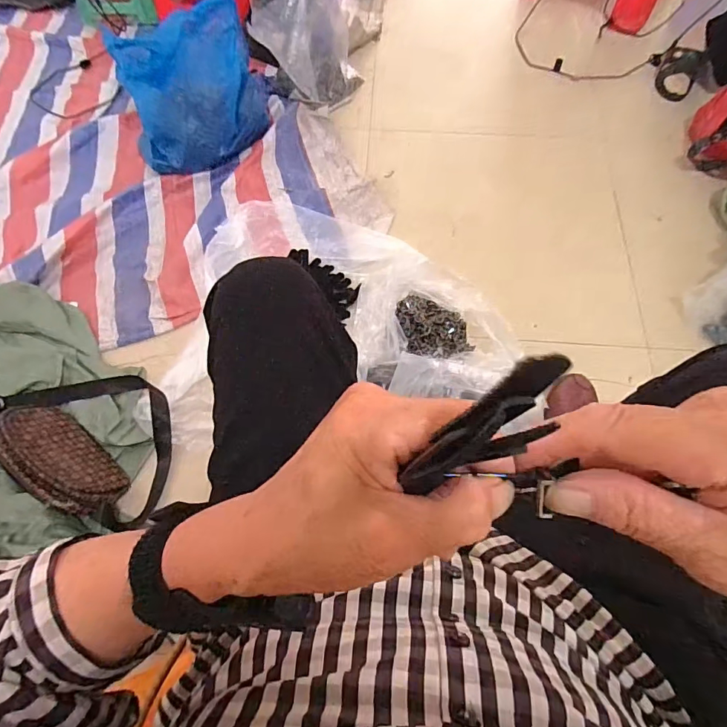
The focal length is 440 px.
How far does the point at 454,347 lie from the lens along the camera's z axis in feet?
3.033

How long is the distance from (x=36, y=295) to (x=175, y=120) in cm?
50.3

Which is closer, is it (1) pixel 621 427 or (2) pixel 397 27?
(1) pixel 621 427

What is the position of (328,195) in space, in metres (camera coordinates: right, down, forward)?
(-0.087, -0.401, 1.061)

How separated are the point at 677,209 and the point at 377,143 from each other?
2.432 feet

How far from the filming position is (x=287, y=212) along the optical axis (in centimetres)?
105.6

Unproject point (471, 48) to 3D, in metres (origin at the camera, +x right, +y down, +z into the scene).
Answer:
(0.315, -0.924, 1.324)

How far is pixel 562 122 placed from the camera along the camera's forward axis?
1.156 m

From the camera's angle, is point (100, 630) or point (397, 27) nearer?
point (100, 630)

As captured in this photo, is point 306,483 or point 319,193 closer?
point 306,483

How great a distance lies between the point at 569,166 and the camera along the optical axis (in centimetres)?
113.7

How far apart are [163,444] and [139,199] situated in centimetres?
62.6

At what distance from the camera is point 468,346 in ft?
3.045

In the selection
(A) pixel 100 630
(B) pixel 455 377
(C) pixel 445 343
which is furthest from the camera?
(C) pixel 445 343

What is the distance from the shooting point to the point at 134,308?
0.963 m

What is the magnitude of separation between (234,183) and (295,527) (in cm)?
107.4

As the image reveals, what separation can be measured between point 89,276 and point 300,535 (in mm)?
1074

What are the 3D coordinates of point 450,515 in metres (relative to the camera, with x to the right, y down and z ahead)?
(0.030, 0.053, 0.157)

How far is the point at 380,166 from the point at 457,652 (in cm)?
113.0

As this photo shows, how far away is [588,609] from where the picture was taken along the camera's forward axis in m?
0.361

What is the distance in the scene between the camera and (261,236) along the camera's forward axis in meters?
1.003

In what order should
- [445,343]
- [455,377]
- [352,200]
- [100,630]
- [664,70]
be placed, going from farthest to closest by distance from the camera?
[664,70], [352,200], [445,343], [455,377], [100,630]

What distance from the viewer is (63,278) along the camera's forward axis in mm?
983
